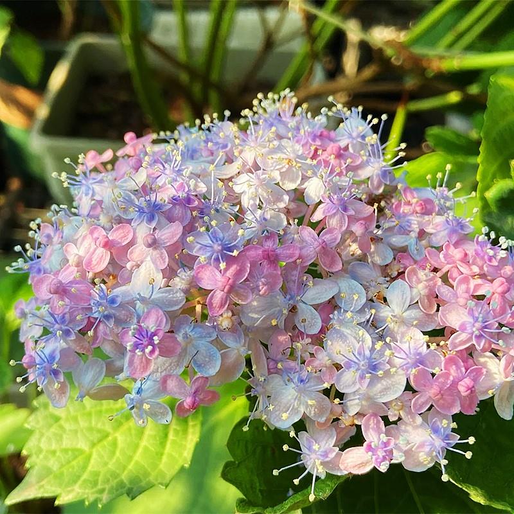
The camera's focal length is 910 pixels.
Estimate how far from the lens the pink flower seen at (x=471, y=325) is.
(A) 8.1 in
(B) 15.5 in
Answer: A
Estimate how far from the lens the green leaf seen at (x=100, y=452) is.
(A) 17.2 in
(B) 9.9 in
Answer: B
Estimate how far from the lens the hydrangea flower head seen at (x=272, y=287) is.
(A) 12.3 in
(B) 18.6 in
(C) 5.3 in
(D) 8.1 in
Answer: D
Estimate how far from the lens the gray pot seen at (x=115, y=62) is.
(A) 20.0 in
(B) 13.6 in
Answer: A
